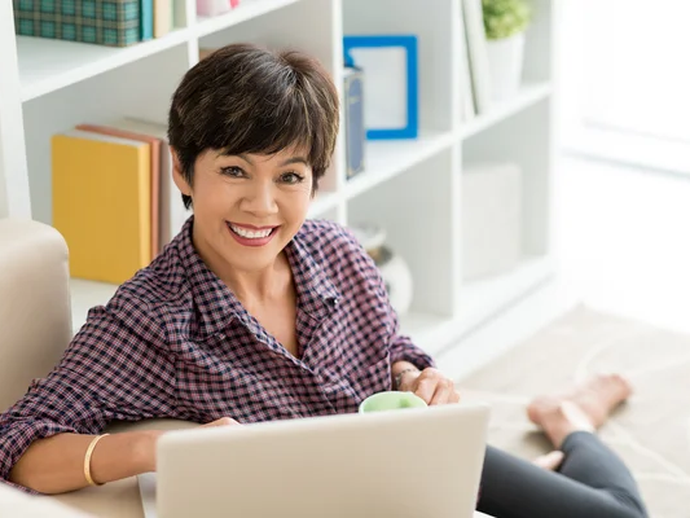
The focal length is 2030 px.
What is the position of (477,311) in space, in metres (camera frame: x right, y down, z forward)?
(0.34, 0.14, 5.29)

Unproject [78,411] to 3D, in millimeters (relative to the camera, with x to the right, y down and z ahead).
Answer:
(-354, 202, 2694)

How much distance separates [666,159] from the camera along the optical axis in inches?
276

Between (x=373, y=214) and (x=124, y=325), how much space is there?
249cm

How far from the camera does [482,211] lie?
5.50 meters

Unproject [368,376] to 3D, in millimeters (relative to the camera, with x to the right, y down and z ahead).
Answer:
(36, 182, 3149)

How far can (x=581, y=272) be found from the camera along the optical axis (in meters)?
5.89

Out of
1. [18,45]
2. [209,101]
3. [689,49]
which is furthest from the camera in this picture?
[689,49]

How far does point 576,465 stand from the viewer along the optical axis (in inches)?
155

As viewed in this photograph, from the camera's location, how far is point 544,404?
4495mm

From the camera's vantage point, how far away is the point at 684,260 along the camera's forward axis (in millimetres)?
5979

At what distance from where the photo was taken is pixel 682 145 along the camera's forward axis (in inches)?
281

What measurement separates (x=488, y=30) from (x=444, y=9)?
0.40 m

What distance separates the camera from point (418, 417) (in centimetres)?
215

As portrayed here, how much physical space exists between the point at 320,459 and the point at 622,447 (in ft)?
7.92

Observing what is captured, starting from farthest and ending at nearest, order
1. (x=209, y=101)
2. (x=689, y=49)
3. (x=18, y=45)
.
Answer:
(x=689, y=49) → (x=18, y=45) → (x=209, y=101)

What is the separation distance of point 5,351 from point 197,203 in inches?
13.4

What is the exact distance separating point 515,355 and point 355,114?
963 mm

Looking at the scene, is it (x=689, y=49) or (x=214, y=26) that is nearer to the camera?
(x=214, y=26)

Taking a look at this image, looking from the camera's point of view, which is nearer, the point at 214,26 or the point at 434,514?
the point at 434,514

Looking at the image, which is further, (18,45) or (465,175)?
(465,175)

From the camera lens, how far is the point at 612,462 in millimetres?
3899

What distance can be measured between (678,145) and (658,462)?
117 inches
